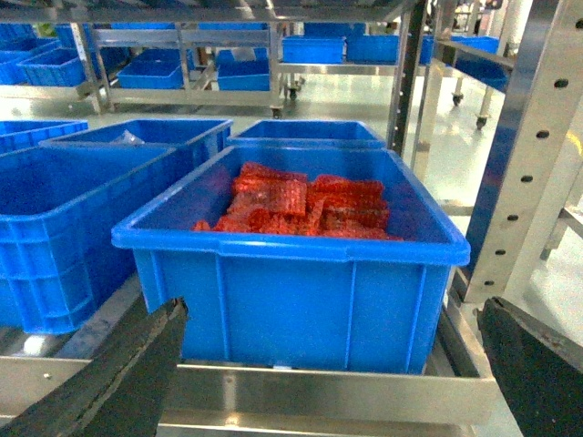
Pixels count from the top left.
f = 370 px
Prompt: How far forward, along the gripper's axis, is the blue bin at <334, 304> from the tips of the jaws? Round it.
Response: Approximately 21 cm

Prompt: In this wrist-cam shot, is the blue bin at <334, 304> on the left or the right side of the fingers?
Response: Right

